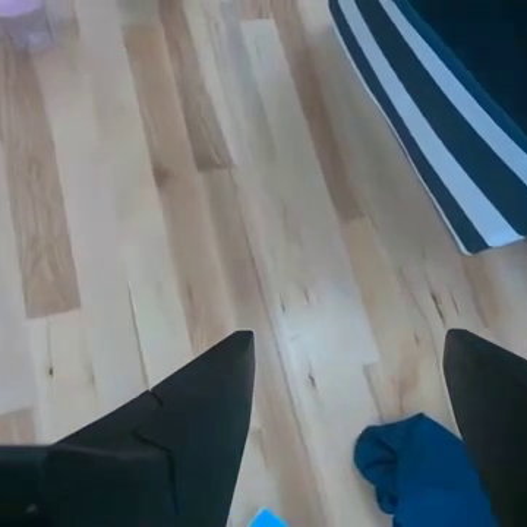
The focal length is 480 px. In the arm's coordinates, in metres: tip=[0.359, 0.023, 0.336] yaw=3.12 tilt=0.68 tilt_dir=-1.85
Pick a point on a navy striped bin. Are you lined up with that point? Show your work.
Navy striped bin: pixel (518, 174)
Going straight down, the gripper lands at: (242, 392)
Gap right in the image ≈ 0.166 m
Gap up in the image ≈ 0.136 m
Image right, in the arm's axes = (cos(yaw), sin(yaw)) = (cos(3.12), sin(3.12)) = (-1.000, 0.022)
Image up, in the arm's axes = (-sin(yaw), cos(yaw)) = (-0.022, -1.000)
Move = gap right × image right + gap up × image up = 0.166 × (-1.000, 0.022) + 0.136 × (-0.022, -1.000) = (-0.169, -0.132) m
Goal = tip + move = (0.359, 0.023) + (-0.169, -0.132) = (0.190, -0.109) m
Distance to move = √((-0.169)² + (-0.132)²) = 0.214 m
Lined up (within 0.02 m)? 0.214 ≥ 0.02, so no
